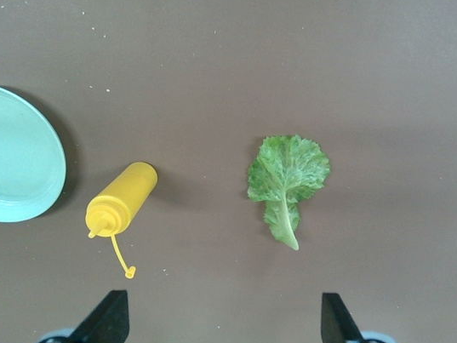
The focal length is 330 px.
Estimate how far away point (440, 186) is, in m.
0.510
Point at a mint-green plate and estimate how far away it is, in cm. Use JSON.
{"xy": [19, 153], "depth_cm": 46.7}
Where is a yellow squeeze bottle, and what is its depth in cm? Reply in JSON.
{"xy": [112, 210], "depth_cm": 33.9}
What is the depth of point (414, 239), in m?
0.543
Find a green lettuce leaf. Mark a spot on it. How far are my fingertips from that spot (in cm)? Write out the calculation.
Where the fingertips would meet: at (227, 300), depth ≈ 16.4 cm
Green lettuce leaf: at (290, 168), depth ≈ 47.3 cm
Ahead = object depth - fingertip depth = 47.3 - 16.4 = 30.9 cm
Right of the fingertips ≈ 6.9 cm
Down from the fingertips ≈ -7.7 cm
Total distance = √(ahead² + right² + down²) = √(30.9² + 6.9² + (-7.7)²) = 32.6 cm
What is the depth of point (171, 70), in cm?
43.8
